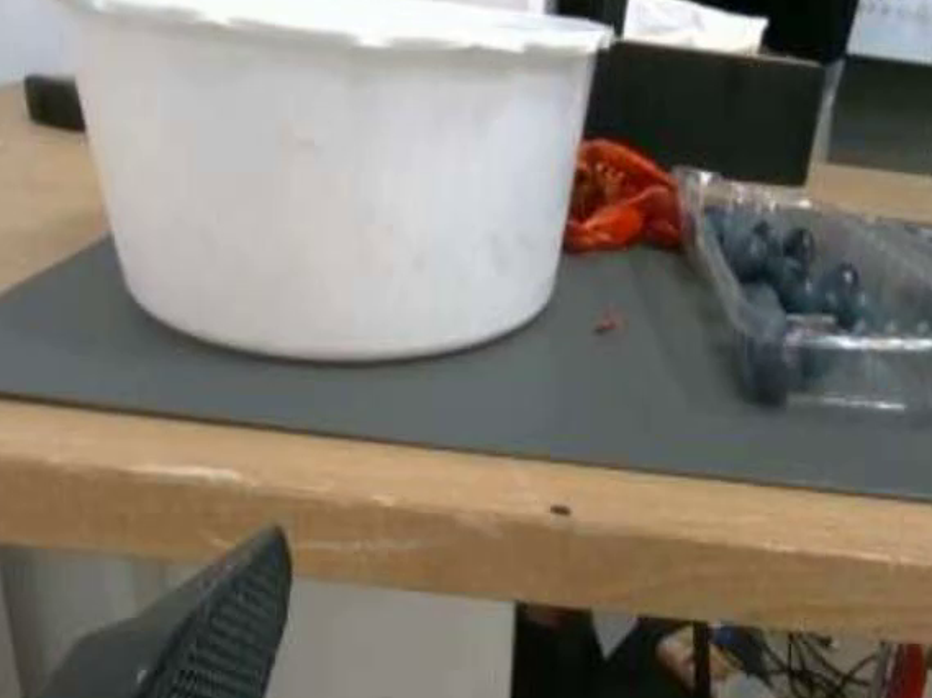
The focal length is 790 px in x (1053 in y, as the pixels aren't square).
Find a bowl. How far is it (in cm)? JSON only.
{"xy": [321, 161], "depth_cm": 25.5}
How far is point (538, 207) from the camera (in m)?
0.313
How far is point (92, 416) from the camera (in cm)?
24.9
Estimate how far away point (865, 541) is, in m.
0.234
